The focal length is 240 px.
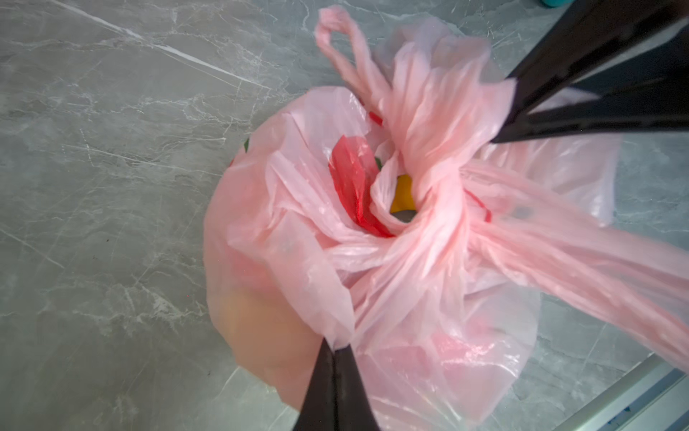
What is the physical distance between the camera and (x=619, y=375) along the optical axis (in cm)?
21.8

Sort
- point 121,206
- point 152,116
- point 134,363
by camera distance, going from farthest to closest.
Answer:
point 152,116
point 121,206
point 134,363

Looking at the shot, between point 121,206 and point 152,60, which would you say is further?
point 152,60

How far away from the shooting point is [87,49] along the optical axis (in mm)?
255

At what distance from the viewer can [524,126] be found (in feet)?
0.314

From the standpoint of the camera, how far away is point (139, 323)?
0.665ft

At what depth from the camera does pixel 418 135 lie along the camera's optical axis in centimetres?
9.9

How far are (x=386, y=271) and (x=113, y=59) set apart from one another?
13.63 inches

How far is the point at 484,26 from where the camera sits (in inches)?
11.59

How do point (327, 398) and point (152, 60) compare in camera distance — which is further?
point (152, 60)

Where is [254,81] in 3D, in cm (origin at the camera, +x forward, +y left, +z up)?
(25.9, 8.7, 12.9)

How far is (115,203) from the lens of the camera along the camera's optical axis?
22.2 cm

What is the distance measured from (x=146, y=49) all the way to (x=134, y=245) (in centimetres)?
19.7

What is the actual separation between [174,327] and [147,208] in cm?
10.4

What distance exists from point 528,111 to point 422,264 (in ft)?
0.222

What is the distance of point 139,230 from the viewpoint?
0.218m

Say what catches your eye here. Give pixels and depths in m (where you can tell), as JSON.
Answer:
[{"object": "fruit", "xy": [403, 196]}, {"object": "knot", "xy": [443, 187], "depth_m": 0.089}]

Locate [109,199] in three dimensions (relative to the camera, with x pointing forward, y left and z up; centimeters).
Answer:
(22.3, 20.9, 0.9)
